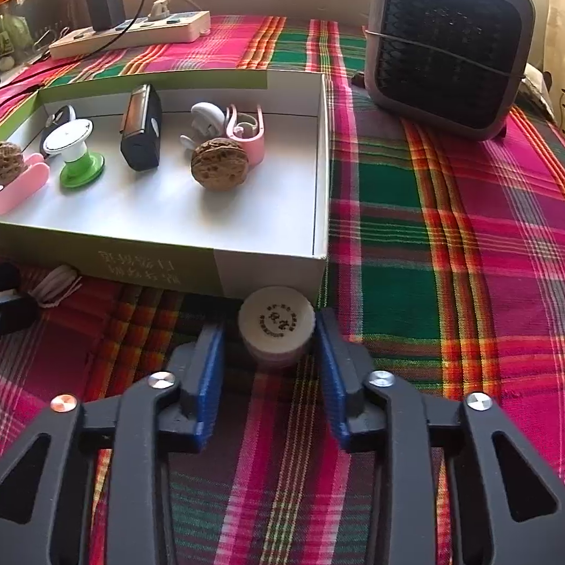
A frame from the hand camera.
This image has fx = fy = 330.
<question>To drag a selection box from the center of the grey fan heater at x=449, y=46 to the center of the small round white jar at x=276, y=325 in top-origin pixel coordinates, would the y displacement be negative or positive?</question>
<answer>positive</answer>
<question>If this image were rotated a full 360 degrees, on which side of the power strip at x=130, y=32 would the small round white jar at x=276, y=325 be, left or right?</question>
<answer>right</answer>
<question>Which side of the image is free of the power strip at x=130, y=32, right or left?</question>
<answer>right</answer>
<question>Is the left half of the image free of the part of the shallow green-sided box at x=141, y=269?</question>
<answer>no</answer>
<question>Which fits the blank to make this false, farther from or closer to: 'the power strip at x=130, y=32 is ___ the camera than the grey fan heater at x=449, y=46'?</question>
<answer>closer to</answer>
<question>A helper must lay a rope straight from the camera to one object. Which requires the shortest rope, the power strip at x=130, y=32 or the grey fan heater at x=449, y=46?</question>
<answer>the grey fan heater</answer>
